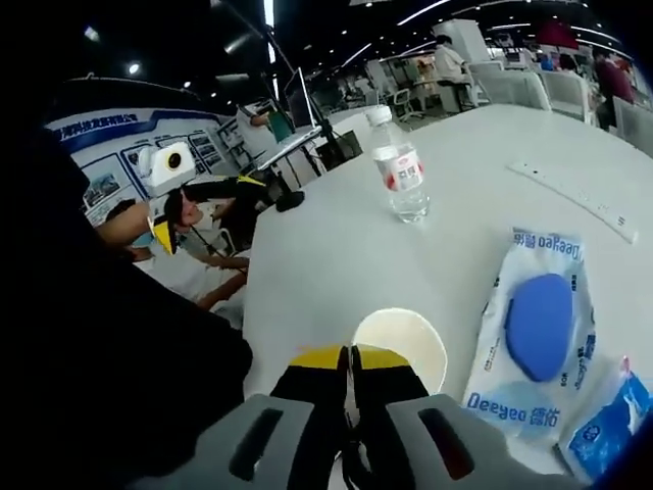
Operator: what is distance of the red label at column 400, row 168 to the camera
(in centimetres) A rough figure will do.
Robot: 26 centimetres.
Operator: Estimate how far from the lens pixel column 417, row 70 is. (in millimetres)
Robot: 3220 millimetres.
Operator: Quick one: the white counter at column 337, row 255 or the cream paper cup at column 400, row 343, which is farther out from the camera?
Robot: The white counter.
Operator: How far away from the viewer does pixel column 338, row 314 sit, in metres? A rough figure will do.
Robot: 0.27 metres.
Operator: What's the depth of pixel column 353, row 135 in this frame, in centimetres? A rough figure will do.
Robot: 188 centimetres.
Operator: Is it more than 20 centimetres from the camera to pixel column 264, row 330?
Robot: Yep.
